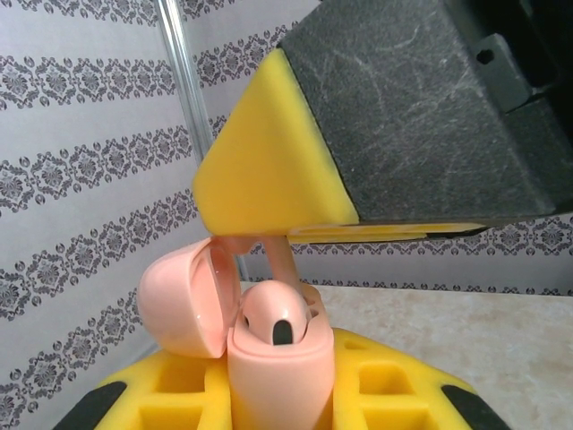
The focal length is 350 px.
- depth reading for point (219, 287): 0.08 metres
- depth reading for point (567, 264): 0.58 metres
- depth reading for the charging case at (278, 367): 0.06 metres
